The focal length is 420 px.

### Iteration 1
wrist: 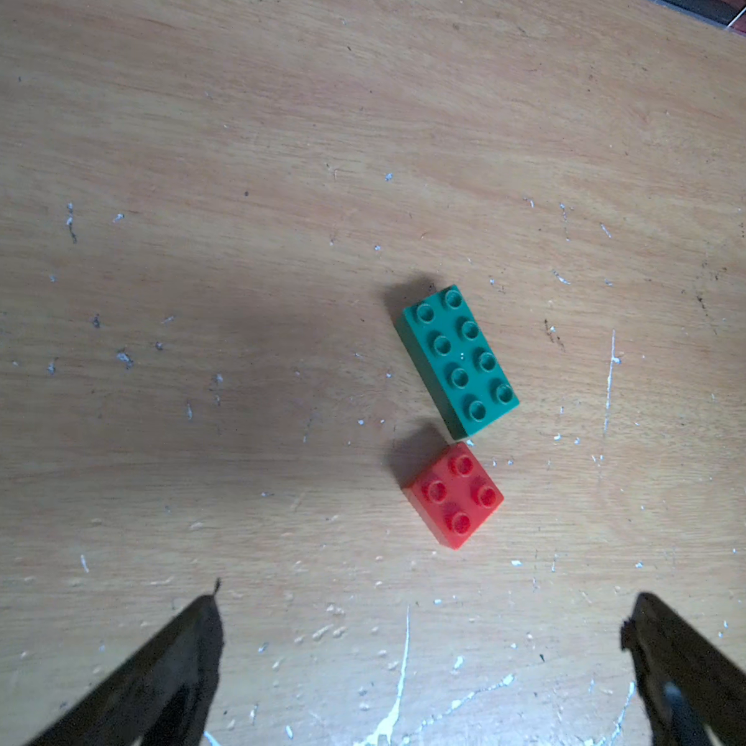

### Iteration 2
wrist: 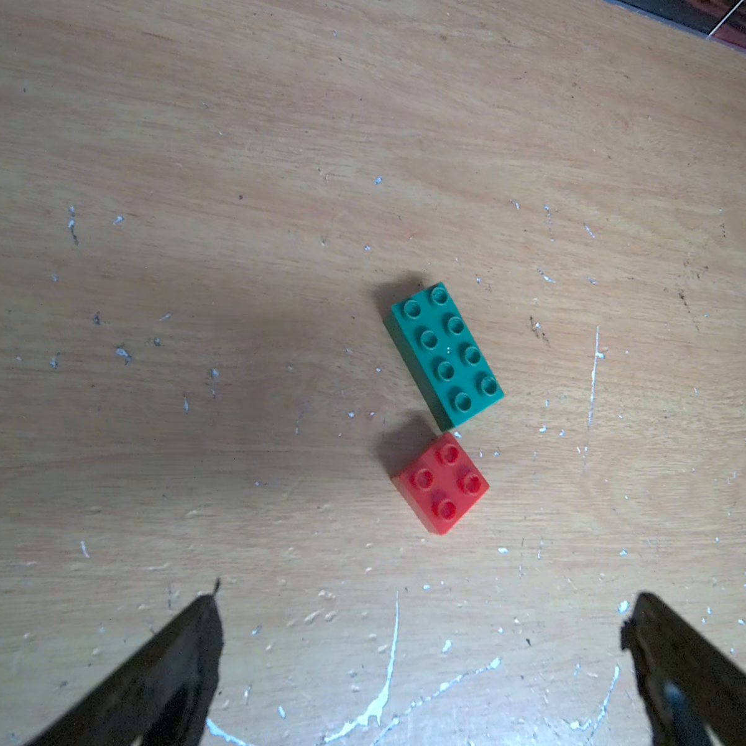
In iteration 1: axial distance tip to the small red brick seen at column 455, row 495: 8.1 cm
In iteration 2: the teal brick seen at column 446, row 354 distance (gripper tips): 13.0 cm
